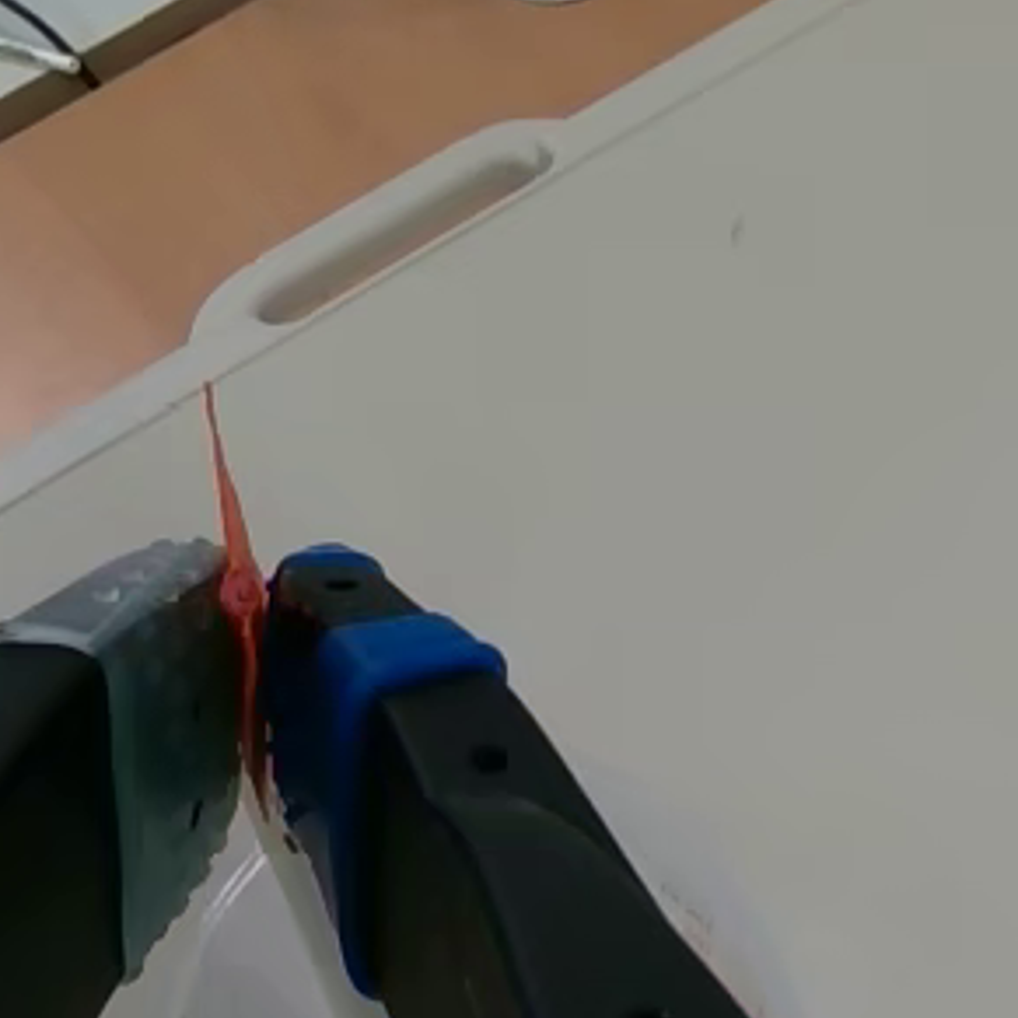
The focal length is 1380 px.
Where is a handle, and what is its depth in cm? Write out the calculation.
Pixel: (488, 169)
Edges: (194, 337), (556, 126)
Size in pixels = √((556 − 194)² + (337 − 126)²) = 419 px
True size ≈ 12.7 cm
Depth = focal length × true size ÷ size in pixels = 1380 × 12.7 ÷ 419 = 41.8 cm
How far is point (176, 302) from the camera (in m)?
0.729
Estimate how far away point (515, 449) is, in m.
0.353
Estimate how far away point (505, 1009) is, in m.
0.071
